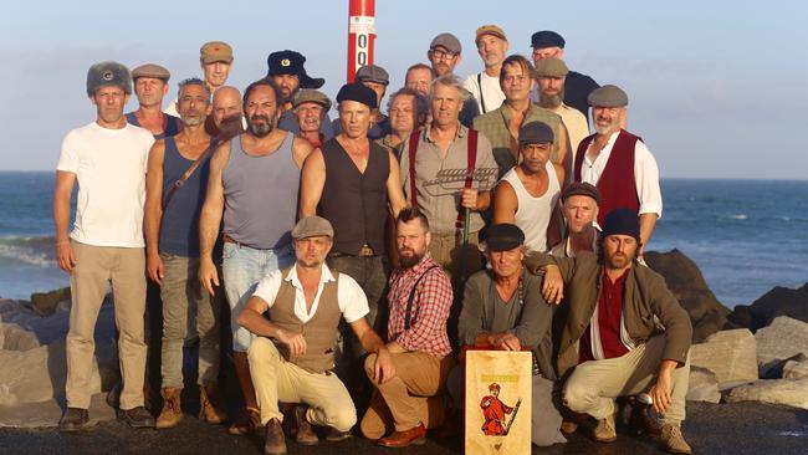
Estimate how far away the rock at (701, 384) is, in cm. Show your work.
Edges: (703, 367), (703, 402)
Real size ~ 25.7 cm
Apparent size = 402 - 367 = 35 px
Focal length ~ 1110 px
Depth = focal length * real size / apparent size = 1110 * 25.7 / 35 = 815.1 cm
